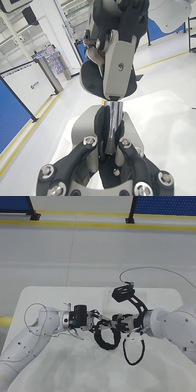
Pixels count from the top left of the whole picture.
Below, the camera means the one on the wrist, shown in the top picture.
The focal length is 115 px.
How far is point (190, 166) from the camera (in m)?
0.282
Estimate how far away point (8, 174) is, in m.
1.481
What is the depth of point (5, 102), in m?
2.081
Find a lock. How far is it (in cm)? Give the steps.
Position in the image: (112, 123)
Opposite edges: (113, 101), (114, 153)
Span in the image = sqrt((114 - 113)**2 + (153 - 101)**2) = 52 px
Physical span ~ 4.8 cm
Depth = focal length * physical span / span in the image = 115 * 4.8 / 52 = 10.6 cm
